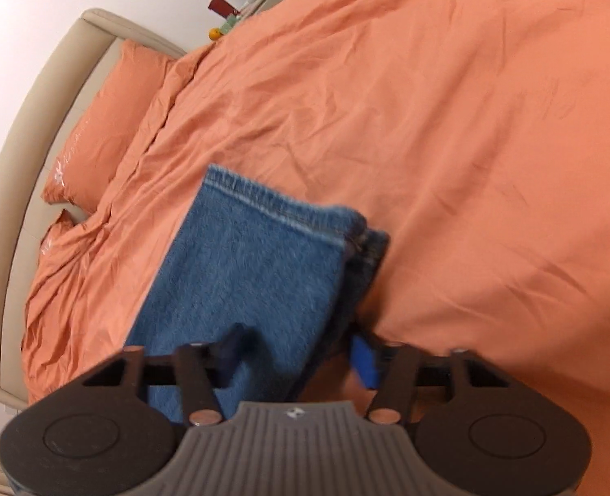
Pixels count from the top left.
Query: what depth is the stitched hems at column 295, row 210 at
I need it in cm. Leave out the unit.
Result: 13.1
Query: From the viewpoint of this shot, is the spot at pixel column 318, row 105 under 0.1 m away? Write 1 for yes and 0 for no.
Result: 0
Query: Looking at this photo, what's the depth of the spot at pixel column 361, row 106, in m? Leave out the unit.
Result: 0.156
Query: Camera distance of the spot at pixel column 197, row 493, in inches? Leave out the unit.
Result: 1.3
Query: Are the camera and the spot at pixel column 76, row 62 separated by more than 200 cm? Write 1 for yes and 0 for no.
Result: 0
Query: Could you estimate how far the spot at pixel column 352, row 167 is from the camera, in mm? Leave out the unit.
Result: 146
